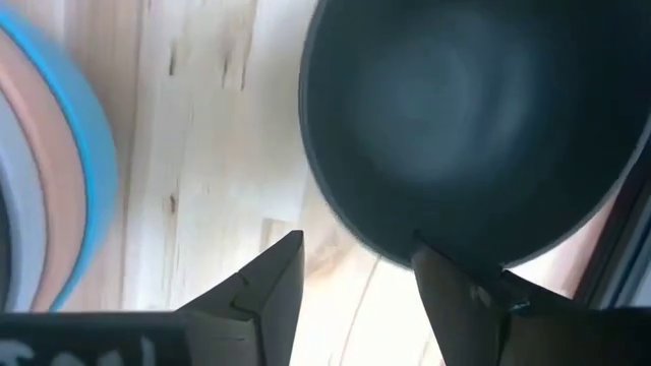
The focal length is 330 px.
What's the camera depth reading for the spot at pixel (218, 231)?
(A) 32 cm
(B) 85 cm
(C) 20 cm
(D) 53 cm
Answer: (C)
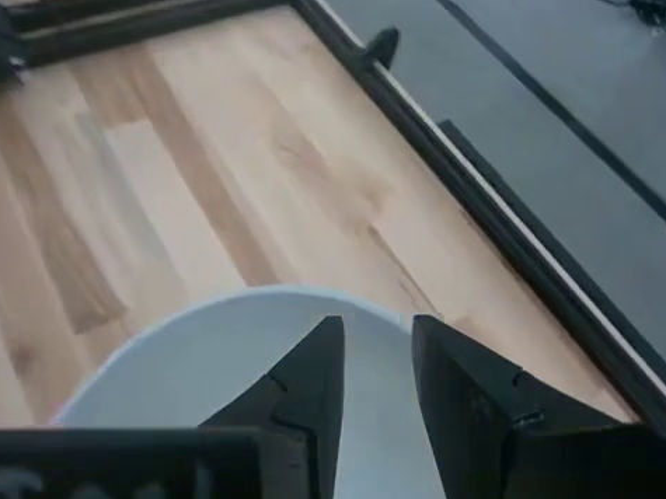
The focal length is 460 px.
What's the camera depth reading for the spot at pixel (59, 290)?
(A) 36 cm
(B) 60 cm
(C) 102 cm
(D) 21 cm
Answer: (A)
